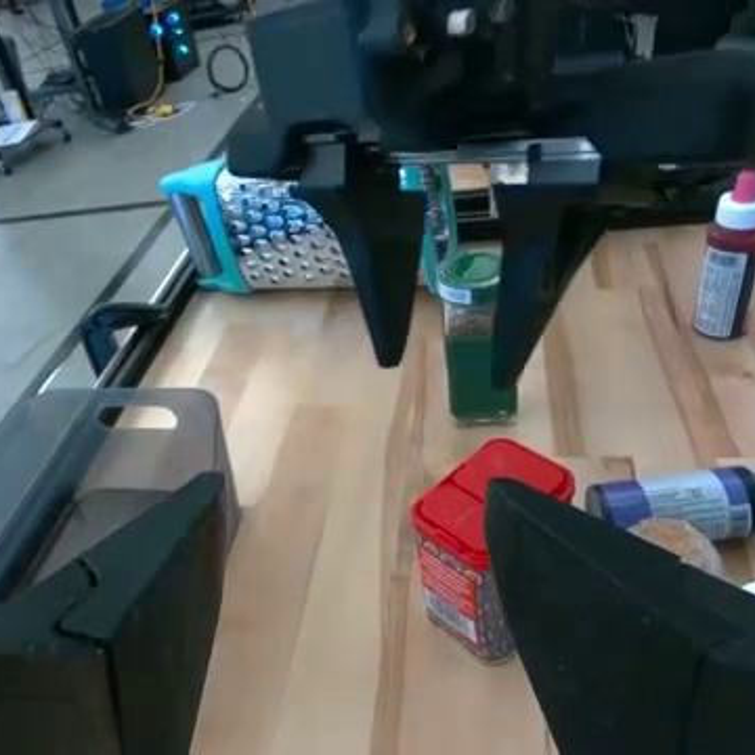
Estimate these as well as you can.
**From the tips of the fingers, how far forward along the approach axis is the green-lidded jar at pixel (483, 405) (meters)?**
0.304

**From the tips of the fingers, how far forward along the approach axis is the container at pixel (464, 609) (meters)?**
0.155

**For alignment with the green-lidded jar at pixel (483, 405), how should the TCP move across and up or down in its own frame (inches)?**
right: 4.2, down: 4.1

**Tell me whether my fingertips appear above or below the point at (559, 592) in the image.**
above

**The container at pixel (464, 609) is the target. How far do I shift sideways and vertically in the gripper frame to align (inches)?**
right: 2.6, down: 5.6

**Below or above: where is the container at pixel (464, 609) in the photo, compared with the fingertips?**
below

